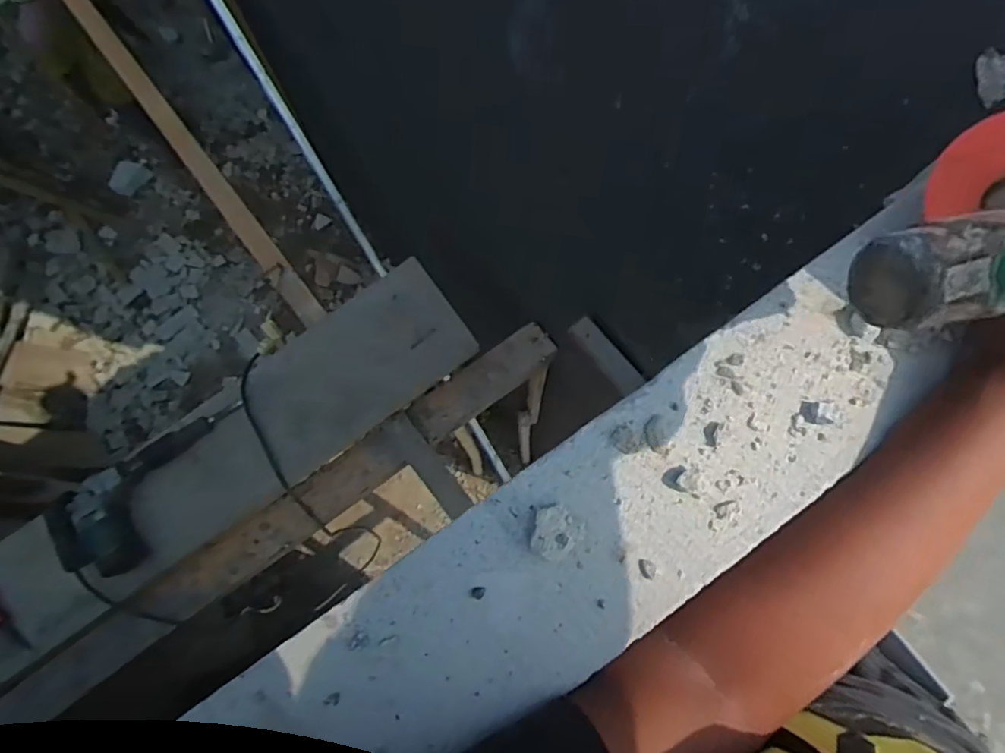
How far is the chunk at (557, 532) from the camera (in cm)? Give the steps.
Edge pixels: (554, 503), (554, 561)
Actual span ≈ 2.9 cm
Apparent span = 561 − 503 = 58 px
Focal length ≈ 610 px
Depth = focal length × actual span / apparent span = 610 × 2.9 / 58 = 30.5 cm
